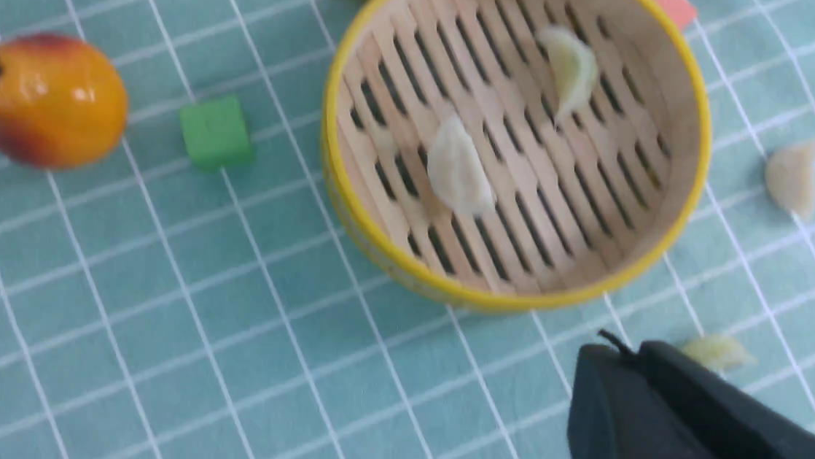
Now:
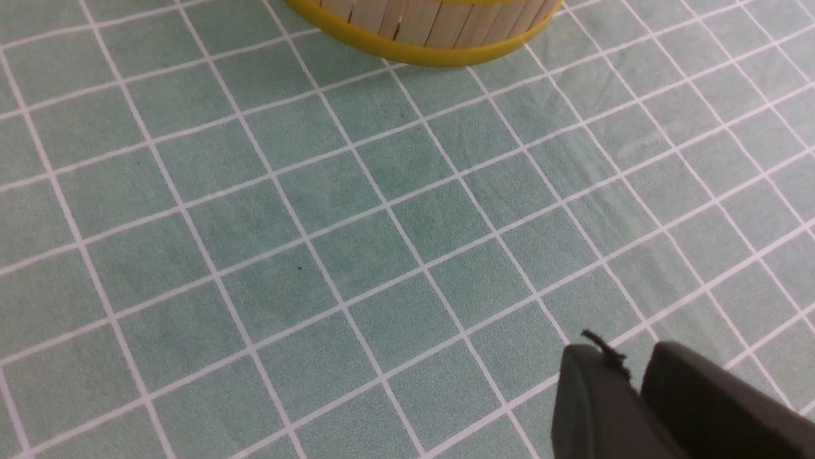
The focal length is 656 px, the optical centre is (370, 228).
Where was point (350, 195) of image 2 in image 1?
[401, 454]
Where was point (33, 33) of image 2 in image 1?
[135, 301]
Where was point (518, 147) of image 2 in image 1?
hidden
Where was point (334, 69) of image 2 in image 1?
[400, 320]
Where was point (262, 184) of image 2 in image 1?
[325, 447]
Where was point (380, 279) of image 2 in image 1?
out of view
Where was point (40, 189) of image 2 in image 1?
[145, 457]
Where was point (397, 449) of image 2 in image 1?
out of view
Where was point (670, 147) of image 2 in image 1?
hidden
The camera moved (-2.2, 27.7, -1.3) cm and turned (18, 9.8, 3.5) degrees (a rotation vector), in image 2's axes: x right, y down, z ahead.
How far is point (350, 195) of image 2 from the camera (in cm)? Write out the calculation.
Same point in image 1: (401, 454)
Lens distortion: small
Corrected for the turn = (401, 454) rotated by (-18, -9.8, -3.5) degrees = (306, 726)
Parallax in y = 726 - 195 = 531 px
Pixels from centre = 726 - 228 = 498 px
Depth = (focal length · move down - pixels from centre · move ahead) / parallax = (656 · 27.7 - 498 · (-1.3)) / 531 = (18171.2 - (-647.4)) / 531 = 18818.6 / 531 = 35.4 cm
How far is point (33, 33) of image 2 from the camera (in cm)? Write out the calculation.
Same point in image 1: (135, 301)
Lens distortion: small
Corrected for the turn = (135, 301) rotated by (-18, -9.8, -3.5) degrees = (-21, 564)
Parallax in y = 564 - 33 = 531 px
Pixels from centre = 564 - 228 = 336 px
Depth = (focal length · move down - pixels from centre · move ahead) / parallax = (656 · 27.7 - 336 · (-1.3)) / 531 = (18171.2 - (-436.8)) / 531 = 18608 / 531 = 35.0 cm
